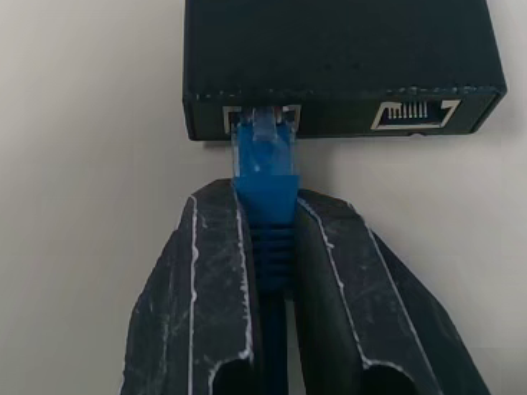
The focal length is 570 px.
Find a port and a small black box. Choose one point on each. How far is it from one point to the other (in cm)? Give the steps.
Port: pixel (418, 115), depth ~ 10.5 cm
Small black box: pixel (342, 12), depth ~ 10.5 cm
Difference in the image plane ~ 2.4 cm
Depth difference = 10.5 - 10.5 = 0.0 cm
Distance = sqrt(difference in the image plane**2 + depth difference**2) = sqrt(2.4**2 + 0.0**2) = 2.4 cm
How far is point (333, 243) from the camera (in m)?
0.073
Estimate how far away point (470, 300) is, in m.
0.099
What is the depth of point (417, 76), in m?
0.099
